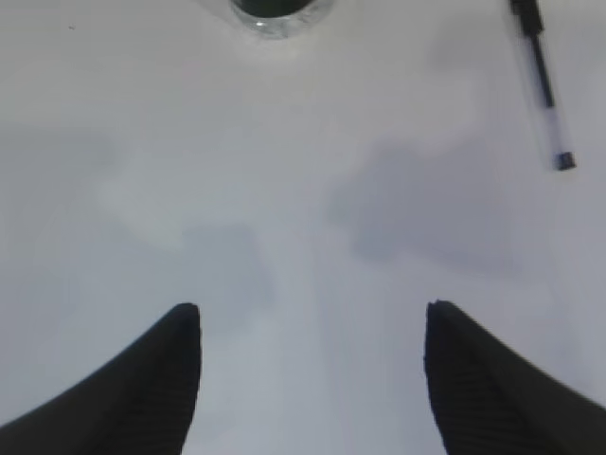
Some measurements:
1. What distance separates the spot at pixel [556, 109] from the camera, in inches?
10.5
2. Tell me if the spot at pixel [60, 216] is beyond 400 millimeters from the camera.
No
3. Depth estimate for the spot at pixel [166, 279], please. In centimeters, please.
26.3
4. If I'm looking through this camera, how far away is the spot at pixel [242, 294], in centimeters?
25.9
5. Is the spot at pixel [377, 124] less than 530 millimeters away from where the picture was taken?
Yes
